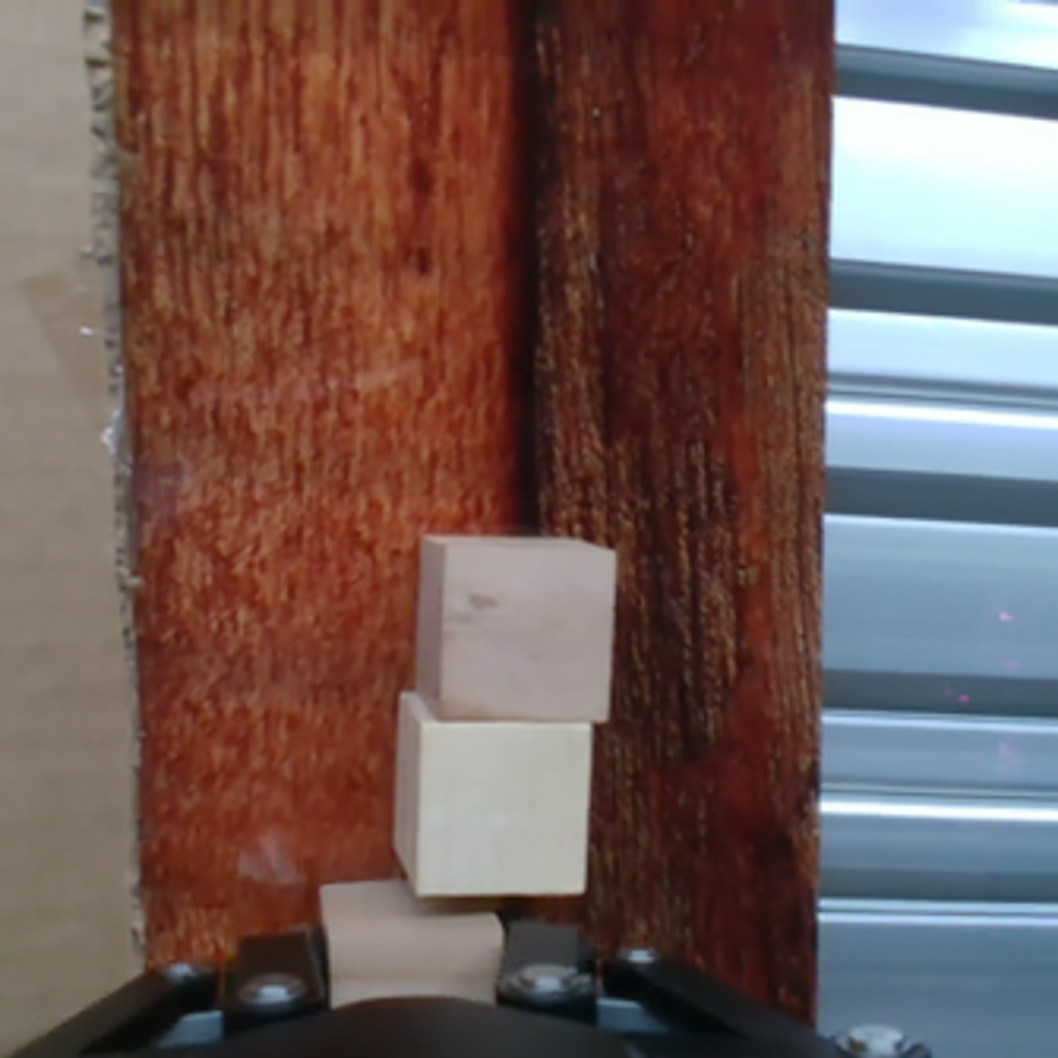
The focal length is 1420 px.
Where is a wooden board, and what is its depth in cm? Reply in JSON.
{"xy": [683, 80], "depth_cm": 26.7}
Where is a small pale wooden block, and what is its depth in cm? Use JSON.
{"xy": [513, 589], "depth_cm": 24.0}
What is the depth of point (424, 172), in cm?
26.1
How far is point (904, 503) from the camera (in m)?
0.28
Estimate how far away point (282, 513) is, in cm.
26.3
